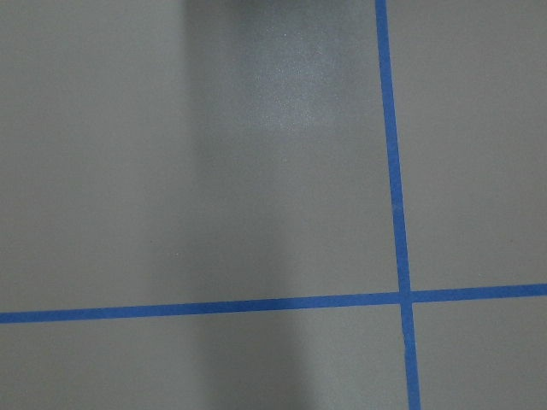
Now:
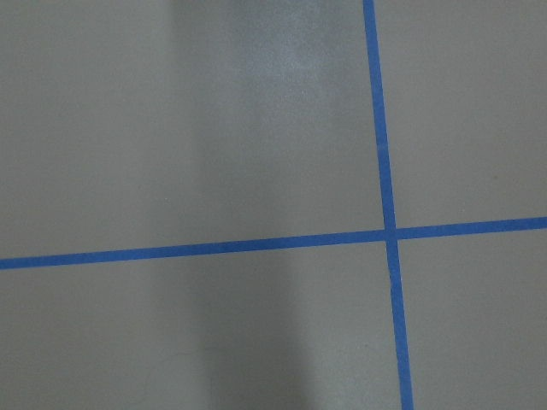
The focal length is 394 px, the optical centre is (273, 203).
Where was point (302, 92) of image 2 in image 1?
[317, 148]
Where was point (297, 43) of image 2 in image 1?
[311, 97]
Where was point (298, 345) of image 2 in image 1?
[310, 408]
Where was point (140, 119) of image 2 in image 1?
[150, 171]
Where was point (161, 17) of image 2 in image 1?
[172, 67]
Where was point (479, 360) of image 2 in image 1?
out of view
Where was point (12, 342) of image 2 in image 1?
out of view
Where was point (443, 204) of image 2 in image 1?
[458, 267]
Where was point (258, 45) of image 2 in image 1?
[272, 99]
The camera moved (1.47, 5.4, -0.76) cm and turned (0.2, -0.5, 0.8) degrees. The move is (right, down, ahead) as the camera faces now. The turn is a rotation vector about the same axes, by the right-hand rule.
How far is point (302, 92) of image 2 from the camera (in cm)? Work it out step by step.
Same point in image 1: (317, 148)
Lens distortion: small
Corrected for the turn = (317, 148) rotated by (-0.2, 0.5, -0.8) degrees = (320, 149)
Parallax in y = 149 - 92 = 57 px
Pixels from centre = 149 - 203 = -54 px
Depth = (focal length · move down - pixels from centre · move ahead) / parallax = (394 · 5.4 - (-54) · (-0.76)) / 57 = (2127.6 - 41.04) / 57 = 2086.56 / 57 = 36.6 cm
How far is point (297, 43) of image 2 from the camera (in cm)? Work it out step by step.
Same point in image 1: (311, 97)
Lens distortion: small
Corrected for the turn = (311, 97) rotated by (-0.2, 0.5, -0.8) degrees = (313, 98)
Parallax in y = 98 - 43 = 55 px
Pixels from centre = 98 - 203 = -105 px
Depth = (focal length · move down - pixels from centre · move ahead) / parallax = (394 · 5.4 - (-105) · (-0.76)) / 55 = (2127.6 - 79.8) / 55 = 2047.8 / 55 = 37.2 cm
